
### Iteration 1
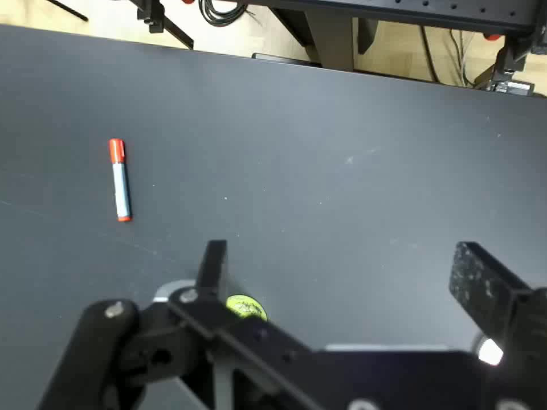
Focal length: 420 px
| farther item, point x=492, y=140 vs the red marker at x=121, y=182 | red marker at x=121, y=182 |

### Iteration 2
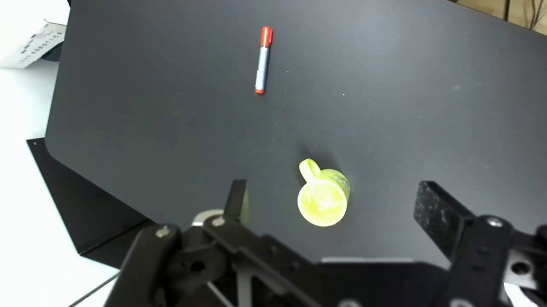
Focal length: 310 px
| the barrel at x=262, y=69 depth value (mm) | 639 |

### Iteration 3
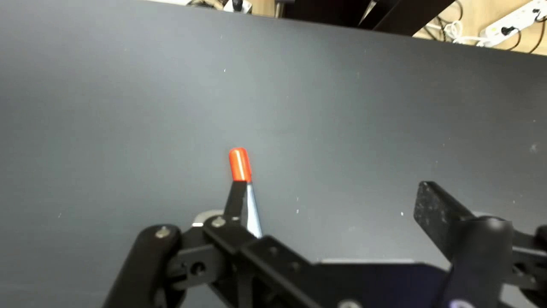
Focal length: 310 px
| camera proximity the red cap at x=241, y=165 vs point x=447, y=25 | red cap at x=241, y=165 |
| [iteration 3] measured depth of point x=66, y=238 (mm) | 310 |

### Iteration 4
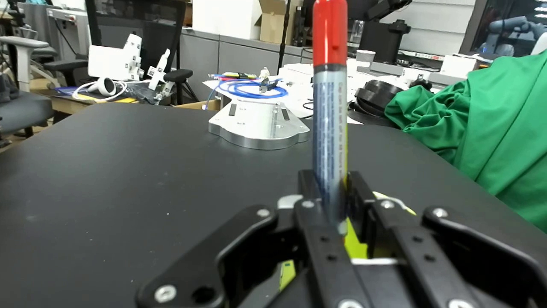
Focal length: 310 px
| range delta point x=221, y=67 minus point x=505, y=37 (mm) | -449 |

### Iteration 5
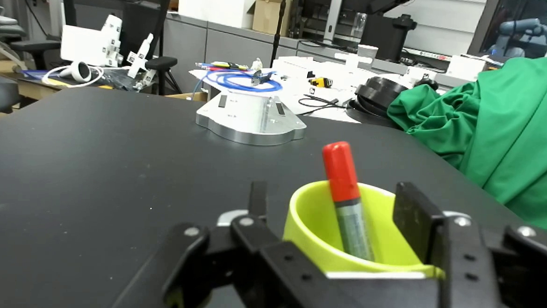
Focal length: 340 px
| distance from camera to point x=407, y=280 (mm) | 95 |
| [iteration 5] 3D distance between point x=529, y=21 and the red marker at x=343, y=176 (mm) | 2609 |
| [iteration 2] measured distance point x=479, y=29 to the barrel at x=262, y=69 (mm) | 385 |
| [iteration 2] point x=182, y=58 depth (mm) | 703 |
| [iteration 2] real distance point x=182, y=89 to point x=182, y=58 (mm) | 69 |
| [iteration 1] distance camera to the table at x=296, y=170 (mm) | 615 |
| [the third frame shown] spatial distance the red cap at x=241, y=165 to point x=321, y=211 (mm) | 103 |
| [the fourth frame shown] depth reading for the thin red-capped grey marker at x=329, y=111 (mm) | 155 |
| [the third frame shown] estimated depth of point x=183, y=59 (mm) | 342 |
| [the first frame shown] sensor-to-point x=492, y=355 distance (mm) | 569 |
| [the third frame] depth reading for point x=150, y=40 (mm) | 339 |
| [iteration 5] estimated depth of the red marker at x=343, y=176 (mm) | 204 |
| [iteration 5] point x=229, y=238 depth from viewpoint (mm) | 116 |
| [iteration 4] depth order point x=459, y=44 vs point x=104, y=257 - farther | point x=459, y=44 |
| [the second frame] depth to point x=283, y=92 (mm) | 646 |
